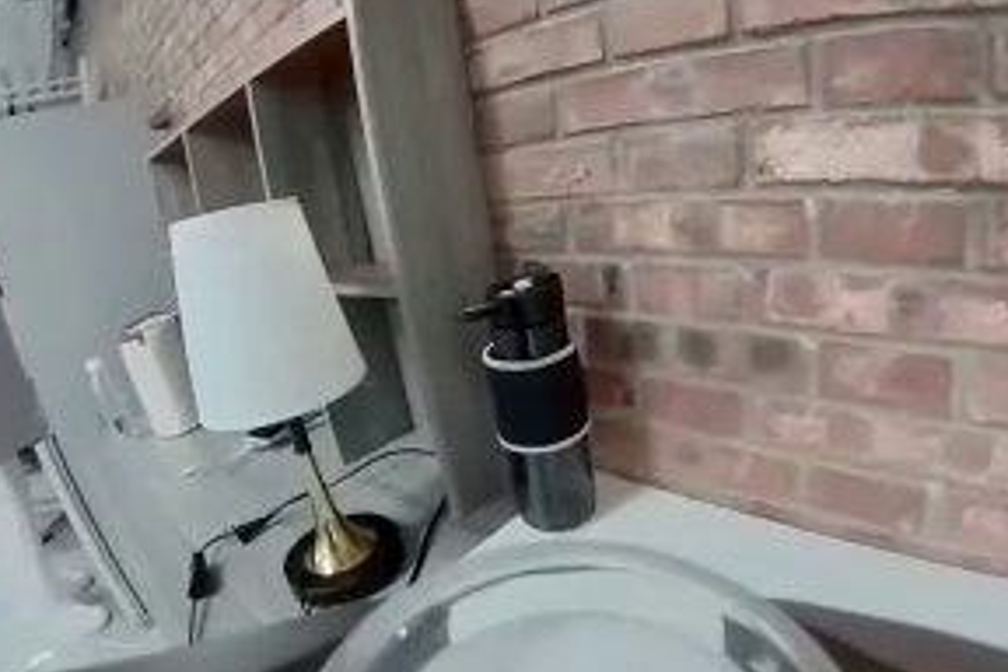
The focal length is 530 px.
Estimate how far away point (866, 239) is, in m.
0.362
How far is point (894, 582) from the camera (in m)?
0.391
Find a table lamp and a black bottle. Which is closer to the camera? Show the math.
Table lamp: pixel (271, 351), depth ≈ 38.8 cm
Black bottle: pixel (537, 376), depth ≈ 45.9 cm
Depths: 38.8 < 45.9
Closer to the camera: table lamp
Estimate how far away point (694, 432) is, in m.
0.518
